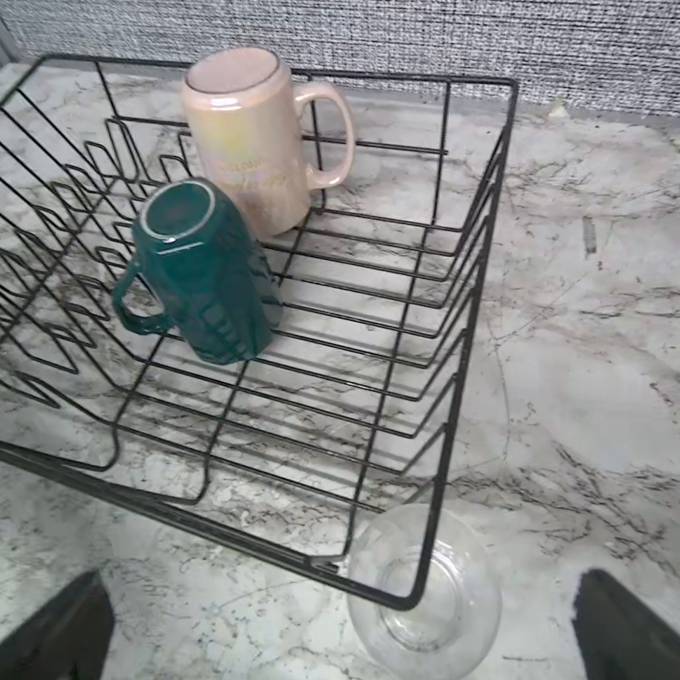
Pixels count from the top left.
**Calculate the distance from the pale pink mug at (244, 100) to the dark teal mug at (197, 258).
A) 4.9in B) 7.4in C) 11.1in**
A)

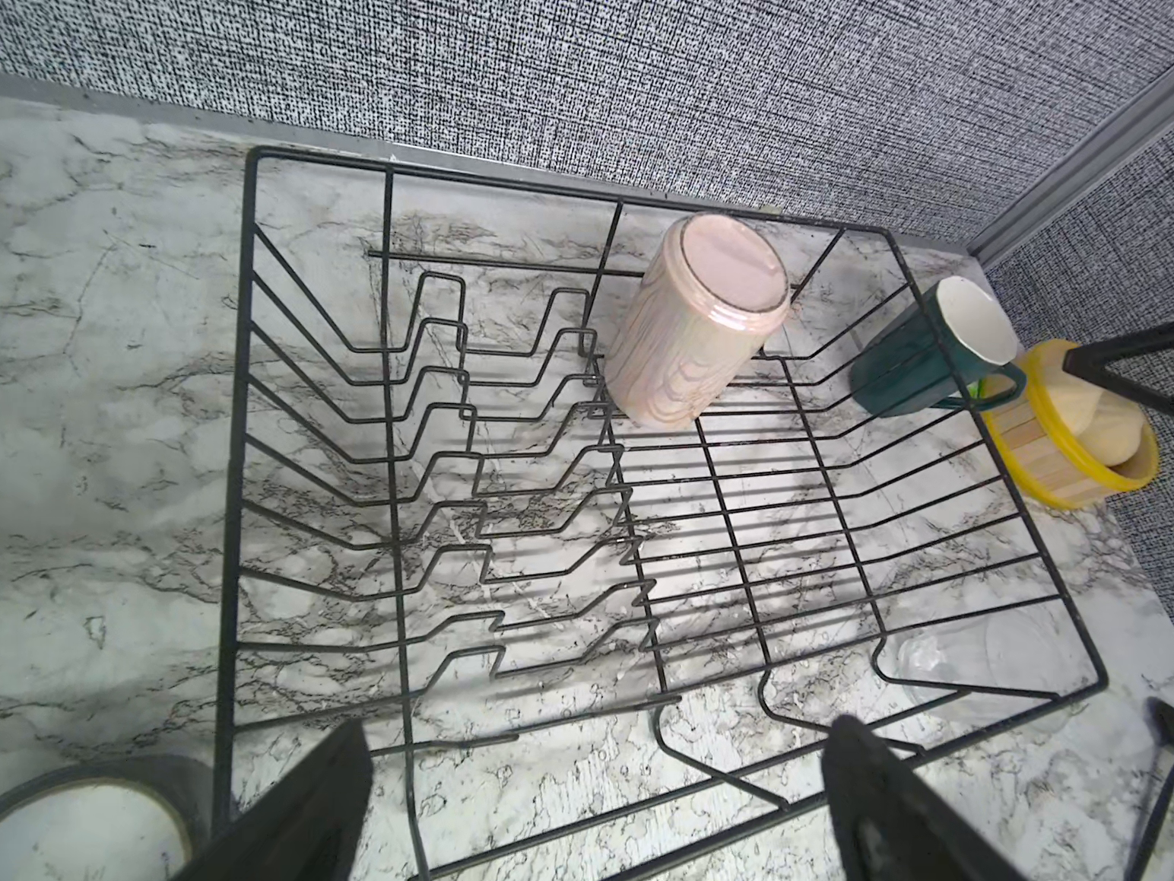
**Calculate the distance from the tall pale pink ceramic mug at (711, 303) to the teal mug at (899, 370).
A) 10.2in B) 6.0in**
A)

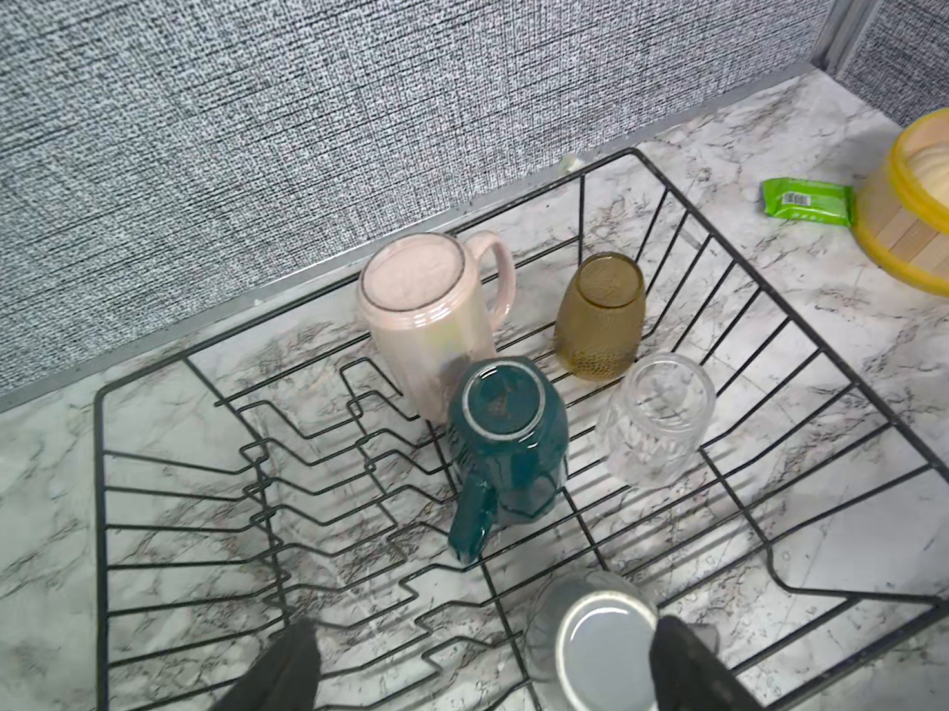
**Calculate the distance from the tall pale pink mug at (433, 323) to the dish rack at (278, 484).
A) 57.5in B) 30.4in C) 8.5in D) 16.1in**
C)

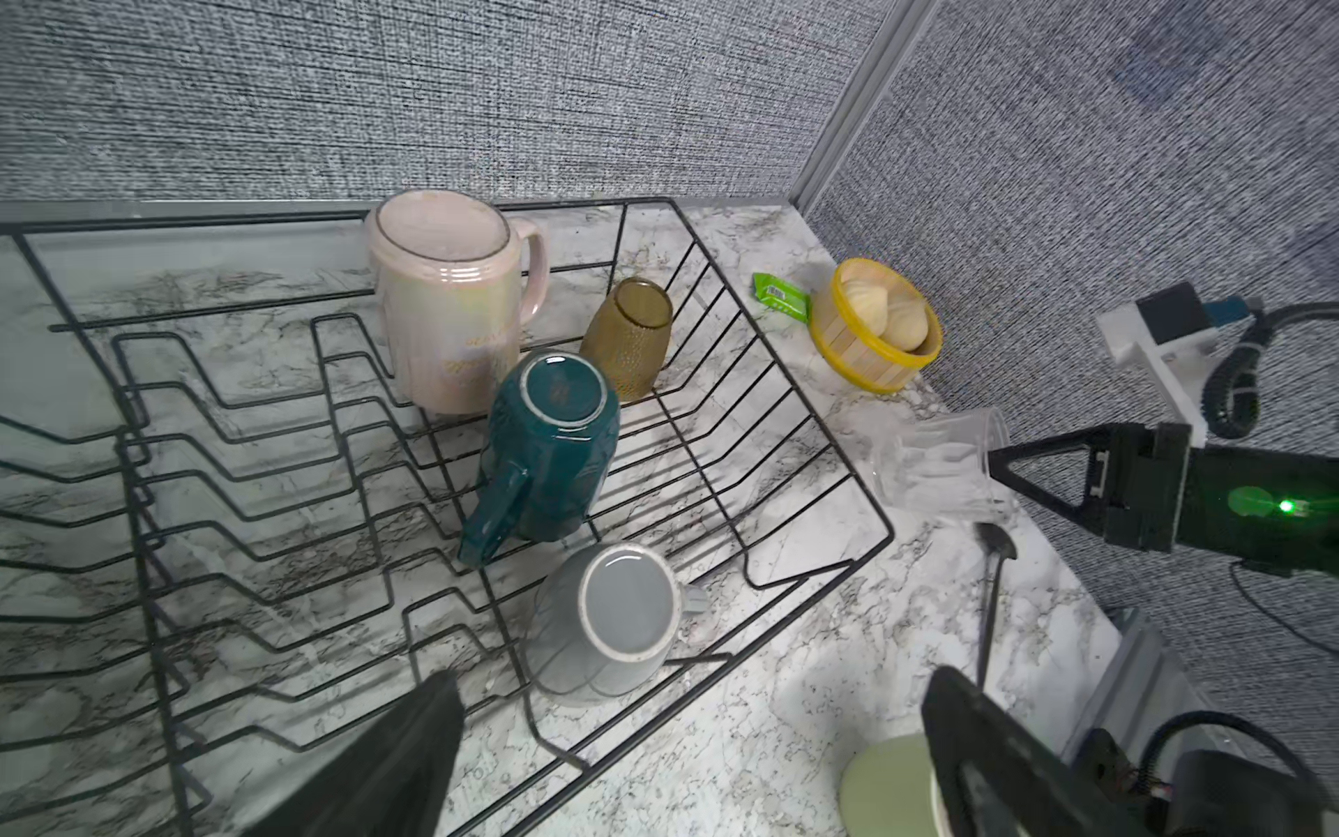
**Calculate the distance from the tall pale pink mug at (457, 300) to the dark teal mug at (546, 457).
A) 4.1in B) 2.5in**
A)

